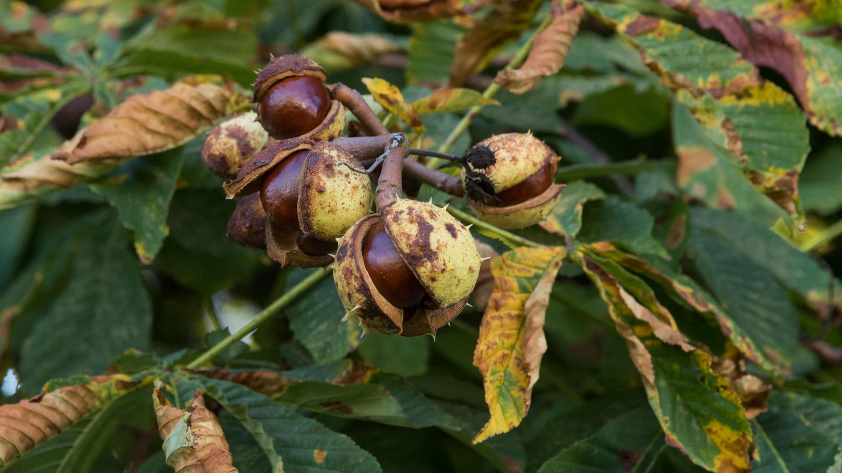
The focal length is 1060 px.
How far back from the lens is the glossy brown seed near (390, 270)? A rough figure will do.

34 centimetres

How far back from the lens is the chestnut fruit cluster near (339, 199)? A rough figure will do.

35 centimetres

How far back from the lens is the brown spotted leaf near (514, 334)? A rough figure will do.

41 centimetres

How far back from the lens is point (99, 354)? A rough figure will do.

54 centimetres

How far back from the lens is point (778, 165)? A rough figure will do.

45 centimetres

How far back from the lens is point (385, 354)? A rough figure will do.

55 centimetres

